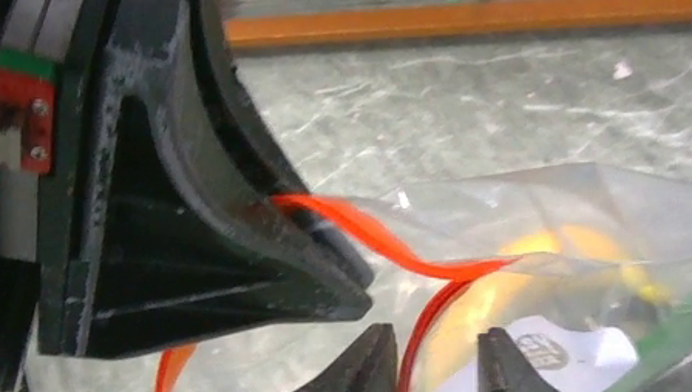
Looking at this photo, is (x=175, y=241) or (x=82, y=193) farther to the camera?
(x=175, y=241)

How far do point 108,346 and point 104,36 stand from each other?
8.9 centimetres

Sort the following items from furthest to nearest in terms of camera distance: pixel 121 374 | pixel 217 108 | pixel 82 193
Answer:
pixel 121 374 → pixel 217 108 → pixel 82 193

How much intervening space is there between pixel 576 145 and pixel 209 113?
0.312 m

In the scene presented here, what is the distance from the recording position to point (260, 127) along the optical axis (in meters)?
0.172

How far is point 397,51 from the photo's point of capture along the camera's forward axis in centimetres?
49.2

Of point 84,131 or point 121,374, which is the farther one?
point 121,374

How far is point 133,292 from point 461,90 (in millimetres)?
331

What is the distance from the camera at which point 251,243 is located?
156 millimetres

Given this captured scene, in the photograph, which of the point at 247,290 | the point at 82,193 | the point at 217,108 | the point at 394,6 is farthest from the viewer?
the point at 394,6

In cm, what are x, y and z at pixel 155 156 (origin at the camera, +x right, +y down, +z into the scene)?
(-3.6, -0.7, 14.0)

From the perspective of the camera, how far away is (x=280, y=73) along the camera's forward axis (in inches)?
20.26

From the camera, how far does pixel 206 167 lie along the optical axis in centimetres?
13.8

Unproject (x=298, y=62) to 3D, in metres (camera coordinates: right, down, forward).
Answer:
(-0.032, -0.097, 0.514)

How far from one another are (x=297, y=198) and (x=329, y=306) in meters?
0.039

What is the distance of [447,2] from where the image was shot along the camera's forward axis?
1.590ft

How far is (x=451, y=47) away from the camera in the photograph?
480 millimetres

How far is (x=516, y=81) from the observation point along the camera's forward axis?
449mm

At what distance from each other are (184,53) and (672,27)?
1.330ft

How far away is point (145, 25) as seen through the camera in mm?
114

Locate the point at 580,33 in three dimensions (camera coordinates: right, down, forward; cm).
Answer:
(16.1, -11.3, 45.2)

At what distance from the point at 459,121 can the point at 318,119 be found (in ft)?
0.327
